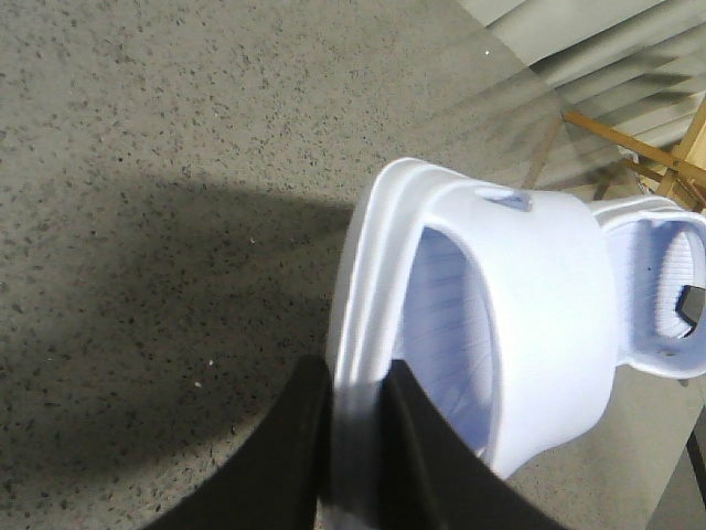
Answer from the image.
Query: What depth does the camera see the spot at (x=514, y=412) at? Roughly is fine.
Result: Roughly 14 centimeters.
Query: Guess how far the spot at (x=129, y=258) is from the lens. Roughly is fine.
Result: Maybe 21 centimeters.
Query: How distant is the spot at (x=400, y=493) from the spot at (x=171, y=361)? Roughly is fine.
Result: Approximately 15 centimeters.
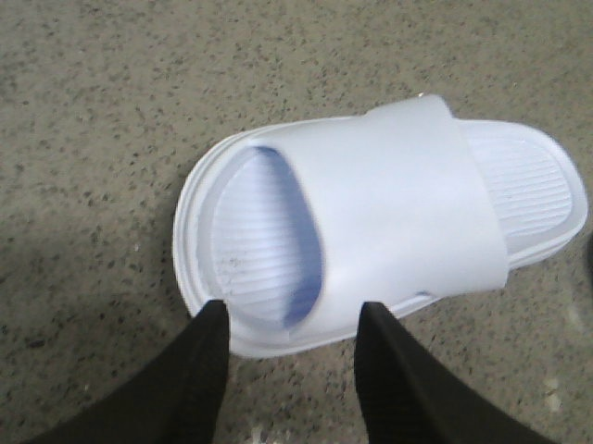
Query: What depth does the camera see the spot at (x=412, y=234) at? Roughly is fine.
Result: Roughly 18 centimeters.
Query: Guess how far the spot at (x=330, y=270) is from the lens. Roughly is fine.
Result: Maybe 16 centimeters.
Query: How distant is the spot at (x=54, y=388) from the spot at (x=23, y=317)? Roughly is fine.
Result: Approximately 3 centimeters.
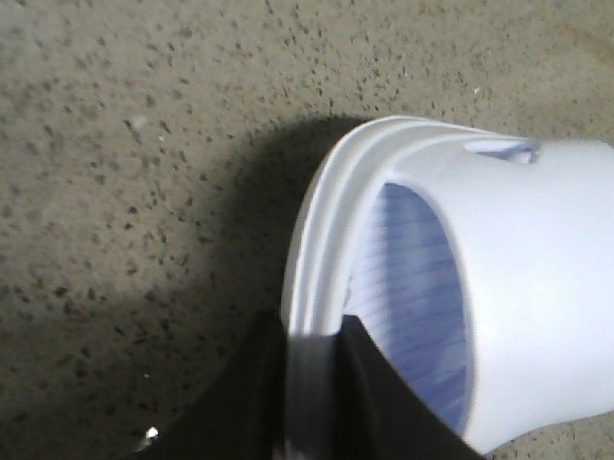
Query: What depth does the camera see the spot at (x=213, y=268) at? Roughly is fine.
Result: Roughly 14 centimeters.
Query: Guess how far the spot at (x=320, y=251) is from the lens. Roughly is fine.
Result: Maybe 11 centimeters.
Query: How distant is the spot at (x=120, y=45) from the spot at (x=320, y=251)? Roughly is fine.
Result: Approximately 8 centimeters.
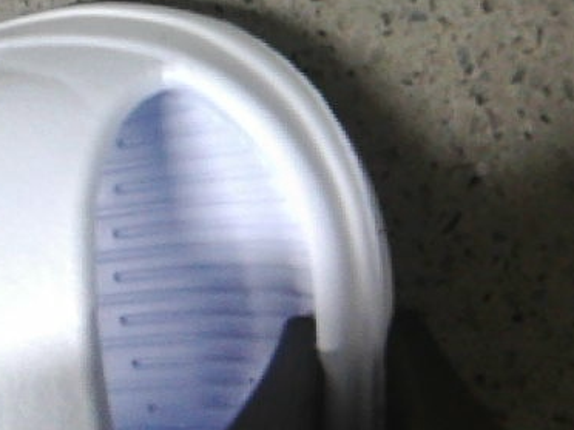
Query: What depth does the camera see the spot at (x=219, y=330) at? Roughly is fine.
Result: Roughly 14 centimeters.
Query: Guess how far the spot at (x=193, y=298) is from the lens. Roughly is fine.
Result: Maybe 14 centimeters.
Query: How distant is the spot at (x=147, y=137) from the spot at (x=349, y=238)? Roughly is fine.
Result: Approximately 5 centimeters.
